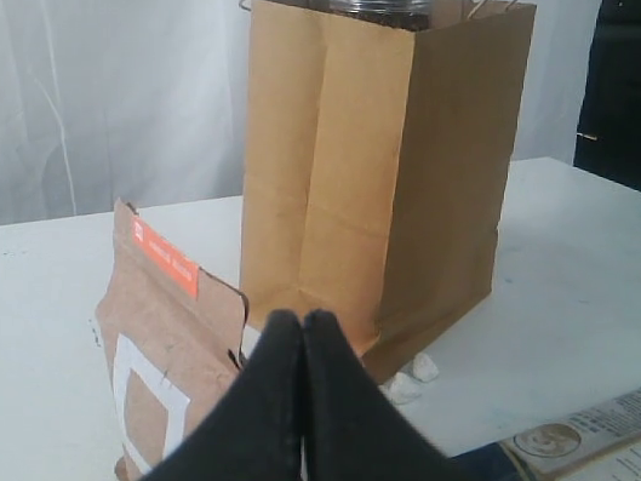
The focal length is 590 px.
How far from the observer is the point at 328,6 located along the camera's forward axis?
17.75 inches

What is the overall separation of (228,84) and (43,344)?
46.0cm

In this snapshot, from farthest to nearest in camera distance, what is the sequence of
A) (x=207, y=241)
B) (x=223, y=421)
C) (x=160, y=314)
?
(x=207, y=241), (x=160, y=314), (x=223, y=421)

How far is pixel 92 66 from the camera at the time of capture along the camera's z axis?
73.4 centimetres

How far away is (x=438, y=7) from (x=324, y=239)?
26.1 centimetres

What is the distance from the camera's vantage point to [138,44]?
2.450ft

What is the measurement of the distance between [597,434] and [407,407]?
12.0cm

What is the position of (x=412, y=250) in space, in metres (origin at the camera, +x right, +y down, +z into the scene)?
(0.064, 0.006, 0.421)

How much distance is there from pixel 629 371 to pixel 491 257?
0.137 m

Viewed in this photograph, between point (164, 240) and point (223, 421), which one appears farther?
point (164, 240)

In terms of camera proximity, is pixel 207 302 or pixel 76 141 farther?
pixel 76 141

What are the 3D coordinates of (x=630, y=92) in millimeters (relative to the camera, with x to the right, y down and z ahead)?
(1211, -581, 2376)

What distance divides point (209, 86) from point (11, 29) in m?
0.248

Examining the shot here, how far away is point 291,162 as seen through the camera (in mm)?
421

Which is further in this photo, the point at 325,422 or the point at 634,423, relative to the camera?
the point at 634,423

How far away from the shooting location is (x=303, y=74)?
390 millimetres

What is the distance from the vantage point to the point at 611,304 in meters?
0.593

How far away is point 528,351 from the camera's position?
1.675 feet

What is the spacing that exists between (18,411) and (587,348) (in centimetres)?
44.3

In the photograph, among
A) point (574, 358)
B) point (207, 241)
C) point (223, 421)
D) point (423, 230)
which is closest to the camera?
point (223, 421)

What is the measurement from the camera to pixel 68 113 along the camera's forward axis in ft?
2.448

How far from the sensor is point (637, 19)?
186.0cm

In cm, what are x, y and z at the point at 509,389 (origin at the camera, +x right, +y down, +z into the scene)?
(14.0, 11.0, 46.5)
